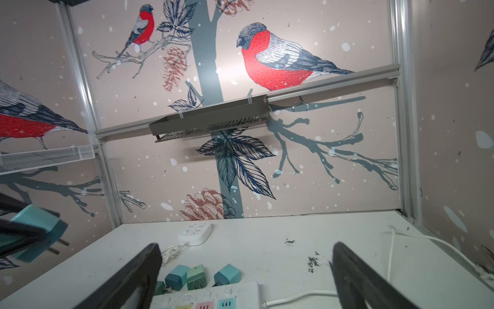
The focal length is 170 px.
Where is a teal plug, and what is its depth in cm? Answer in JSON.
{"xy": [229, 276], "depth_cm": 38.6}
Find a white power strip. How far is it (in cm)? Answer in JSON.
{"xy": [239, 295], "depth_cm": 33.1}
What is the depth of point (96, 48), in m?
0.768
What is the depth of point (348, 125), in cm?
59.4
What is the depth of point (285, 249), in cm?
47.2
